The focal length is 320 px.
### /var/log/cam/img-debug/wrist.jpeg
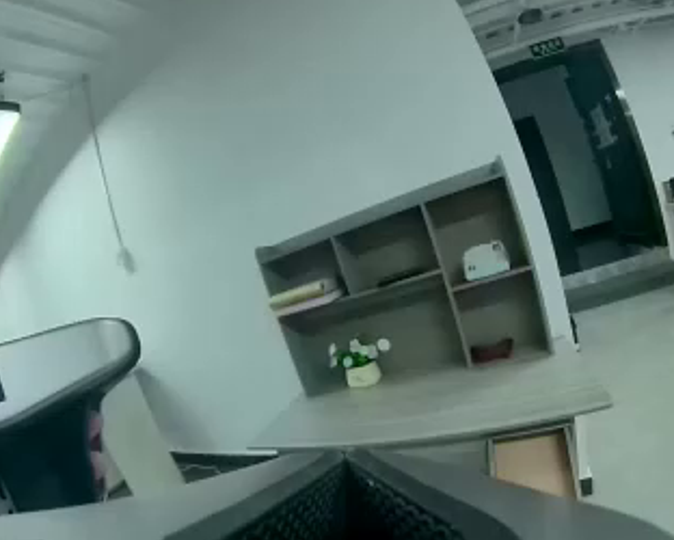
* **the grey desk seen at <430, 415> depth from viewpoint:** 0.74m
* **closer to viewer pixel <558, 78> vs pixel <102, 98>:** pixel <102, 98>
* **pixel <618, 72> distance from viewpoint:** 2.22m
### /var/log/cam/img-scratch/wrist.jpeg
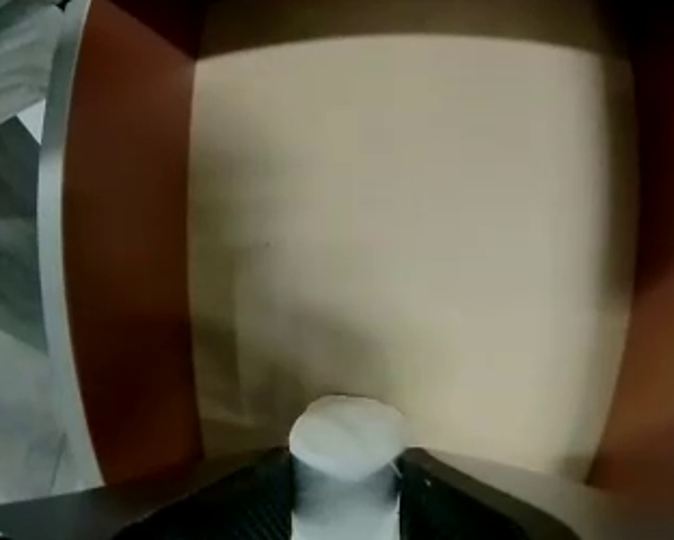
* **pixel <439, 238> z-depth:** 0.09m
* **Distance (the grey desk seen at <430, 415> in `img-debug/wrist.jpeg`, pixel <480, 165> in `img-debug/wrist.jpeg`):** 0.73m
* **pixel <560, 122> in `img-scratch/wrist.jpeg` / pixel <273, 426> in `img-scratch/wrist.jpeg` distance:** 0.14m
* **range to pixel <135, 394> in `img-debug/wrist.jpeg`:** 1.40m
